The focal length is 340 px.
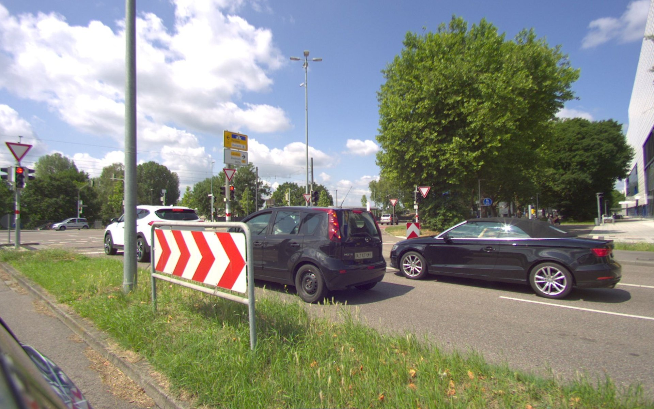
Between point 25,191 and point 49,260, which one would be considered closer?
point 49,260

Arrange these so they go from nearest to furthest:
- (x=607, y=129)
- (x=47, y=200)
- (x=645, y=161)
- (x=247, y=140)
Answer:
(x=247, y=140)
(x=607, y=129)
(x=47, y=200)
(x=645, y=161)

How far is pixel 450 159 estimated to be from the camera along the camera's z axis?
82.1 ft

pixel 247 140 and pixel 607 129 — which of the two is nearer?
pixel 247 140

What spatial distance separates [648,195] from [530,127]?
66920mm

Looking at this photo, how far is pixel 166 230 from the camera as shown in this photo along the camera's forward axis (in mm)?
9664

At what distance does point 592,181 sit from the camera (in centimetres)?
5412

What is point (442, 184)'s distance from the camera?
27052 millimetres

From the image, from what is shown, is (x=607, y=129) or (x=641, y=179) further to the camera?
(x=641, y=179)

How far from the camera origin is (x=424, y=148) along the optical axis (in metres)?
25.6

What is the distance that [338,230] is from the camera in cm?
520

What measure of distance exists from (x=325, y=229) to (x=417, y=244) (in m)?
3.27

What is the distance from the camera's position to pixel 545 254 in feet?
19.5

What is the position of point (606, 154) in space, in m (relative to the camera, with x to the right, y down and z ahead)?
(43.97, -7.36, 52.49)

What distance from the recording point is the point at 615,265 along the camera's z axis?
549 centimetres

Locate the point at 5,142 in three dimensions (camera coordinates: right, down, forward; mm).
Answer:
(-12154, -2251, 13048)

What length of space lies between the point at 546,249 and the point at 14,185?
88.2 meters

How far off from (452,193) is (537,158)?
13741 millimetres

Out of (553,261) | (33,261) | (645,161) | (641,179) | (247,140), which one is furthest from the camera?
(641,179)

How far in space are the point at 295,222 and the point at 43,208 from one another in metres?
89.2

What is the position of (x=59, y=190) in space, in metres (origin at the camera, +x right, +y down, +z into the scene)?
(-53.60, -2.51, 69.31)

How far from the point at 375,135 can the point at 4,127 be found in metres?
21.9

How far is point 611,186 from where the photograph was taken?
59875 mm
